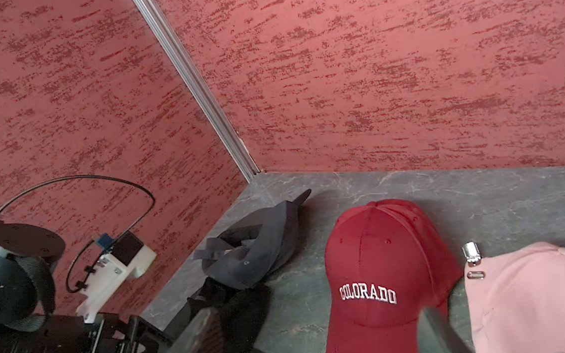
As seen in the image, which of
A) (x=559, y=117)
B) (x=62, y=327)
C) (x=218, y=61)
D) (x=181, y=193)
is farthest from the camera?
(x=181, y=193)

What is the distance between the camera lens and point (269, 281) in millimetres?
652

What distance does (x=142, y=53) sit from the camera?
83.4cm

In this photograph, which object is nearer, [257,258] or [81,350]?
[81,350]

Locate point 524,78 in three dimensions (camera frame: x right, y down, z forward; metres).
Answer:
(0.350, -0.132, 0.441)

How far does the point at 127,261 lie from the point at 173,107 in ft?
1.810

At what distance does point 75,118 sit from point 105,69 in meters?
0.120

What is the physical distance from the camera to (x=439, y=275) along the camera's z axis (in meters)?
0.432

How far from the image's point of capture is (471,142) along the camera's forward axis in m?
0.562

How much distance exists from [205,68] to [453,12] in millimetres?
620

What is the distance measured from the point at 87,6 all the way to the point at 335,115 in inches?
22.97

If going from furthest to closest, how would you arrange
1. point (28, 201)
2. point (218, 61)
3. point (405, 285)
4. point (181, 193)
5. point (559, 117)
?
point (181, 193) > point (218, 61) > point (28, 201) > point (559, 117) > point (405, 285)

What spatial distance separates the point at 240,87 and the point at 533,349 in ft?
2.376

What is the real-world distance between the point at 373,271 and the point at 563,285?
0.639ft

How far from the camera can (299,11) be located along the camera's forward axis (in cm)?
59.1

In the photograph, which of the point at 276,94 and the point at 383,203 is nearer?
the point at 383,203

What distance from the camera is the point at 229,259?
1.918 feet

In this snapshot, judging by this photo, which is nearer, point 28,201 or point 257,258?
point 257,258

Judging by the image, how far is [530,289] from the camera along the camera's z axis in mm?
331

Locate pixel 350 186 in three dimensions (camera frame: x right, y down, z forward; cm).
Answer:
(15.2, 1.6, 73.6)

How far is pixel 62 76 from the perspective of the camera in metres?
0.730

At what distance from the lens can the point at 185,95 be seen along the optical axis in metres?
0.917

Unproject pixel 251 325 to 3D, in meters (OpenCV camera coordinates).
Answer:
(-0.044, 0.215, 0.571)
